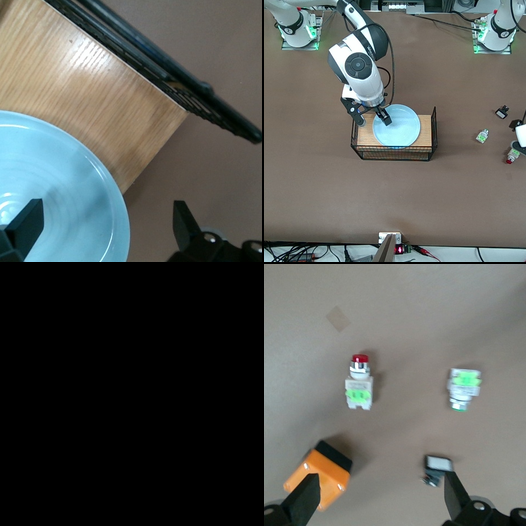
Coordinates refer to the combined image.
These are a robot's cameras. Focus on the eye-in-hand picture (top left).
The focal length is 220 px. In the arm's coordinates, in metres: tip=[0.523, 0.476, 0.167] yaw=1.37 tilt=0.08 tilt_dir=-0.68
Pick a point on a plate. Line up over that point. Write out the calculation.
Plate: pixel (20, 175)
Going straight down, the gripper lands at: (110, 204)
Error right in the picture ≈ -0.068 m
Error up in the picture ≈ 0.022 m
Picture right, in the arm's axes = (cos(yaw), sin(yaw)) = (cos(1.37), sin(1.37)) = (0.199, 0.980)
Picture up, in the arm's axes = (-sin(yaw), cos(yaw)) = (-0.980, 0.199)
Move = error right × picture right + error up × picture up = -0.068 × (0.199, 0.980) + 0.022 × (-0.980, 0.199) = (-0.035, -0.062) m
Target = tip + move = (0.523, 0.476) + (-0.035, -0.062) = (0.488, 0.414) m
Length of the move = √((-0.035)² + (-0.062)²) = 0.071 m
Lined up before moving (within 0.02 m)? 0.071 ≥ 0.02, so no
